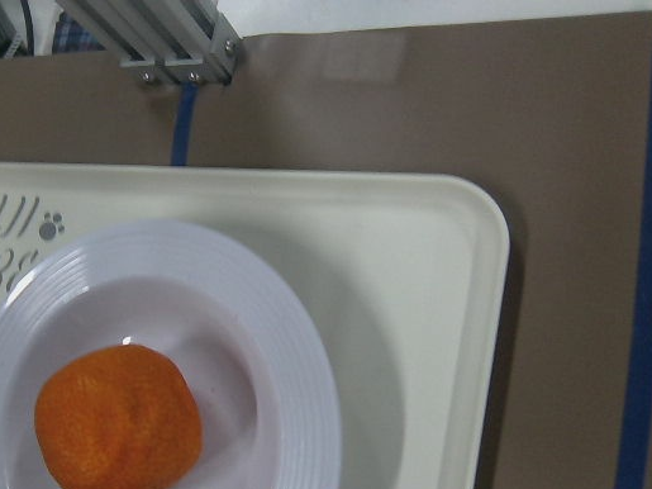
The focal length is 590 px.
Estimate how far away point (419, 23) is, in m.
0.302
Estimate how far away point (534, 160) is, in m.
0.262
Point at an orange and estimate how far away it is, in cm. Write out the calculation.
Position in the image: (117, 418)
Opposite edges: (46, 461), (189, 390)
Apparent span = sqrt((189 - 46)^2 + (461 - 390)^2) = 160 px
True span: about 6.8 cm
Depth = focal length * true span / apparent span = 590 * 6.8 / 160 = 25.1 cm
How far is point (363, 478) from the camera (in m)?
0.265
